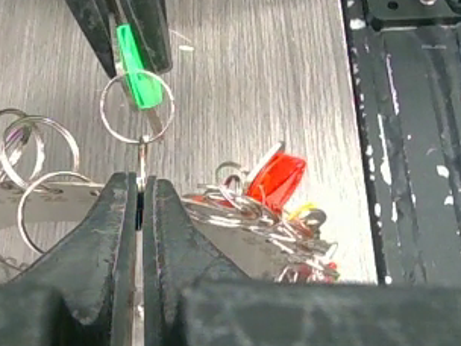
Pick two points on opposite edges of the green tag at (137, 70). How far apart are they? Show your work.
Actual span ≈ 2.2 cm
Opposite edges: (118, 26), (153, 107)
Apparent span = √((153 - 118)² + (107 - 26)²) = 88 px
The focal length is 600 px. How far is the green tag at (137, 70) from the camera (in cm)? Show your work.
Distance from the camera = focal length · actual span / apparent span = 600 · 2.2 / 88 = 15.0 cm
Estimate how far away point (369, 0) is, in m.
0.357
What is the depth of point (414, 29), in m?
0.353
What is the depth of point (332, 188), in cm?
31.6
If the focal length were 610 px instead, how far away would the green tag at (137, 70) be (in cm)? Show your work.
Distance from the camera = focal length · actual span / apparent span = 610 · 2.2 / 88 = 15.2 cm
